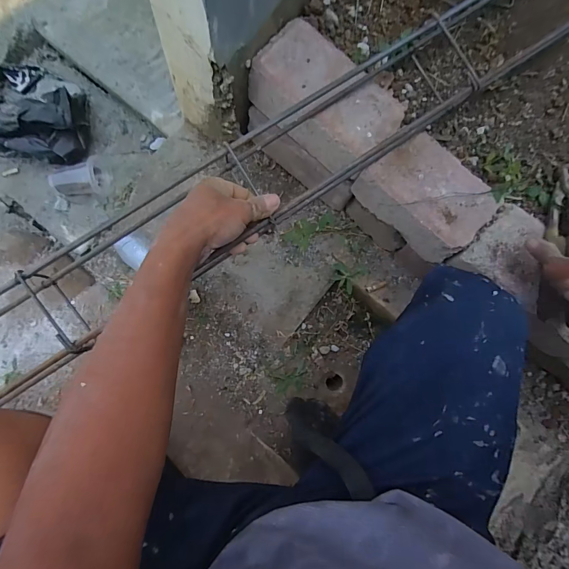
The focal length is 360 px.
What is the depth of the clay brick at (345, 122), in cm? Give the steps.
Endpoints: (261, 49), (374, 146)
True span ≈ 21.1 cm
Apparent span = √((374 - 261)² + (146 - 49)²) = 149 px
Distance = focal length · true span / apparent span = 360 · 21.1 / 149 = 51.0 cm
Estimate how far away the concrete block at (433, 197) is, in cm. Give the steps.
Endpoints: (380, 159), (472, 240)
True span ≈ 17.6 cm
Apparent span = √((472 - 380)² + (240 - 159)²) = 123 px
Distance = focal length · true span / apparent span = 360 · 17.6 / 123 = 51.5 cm
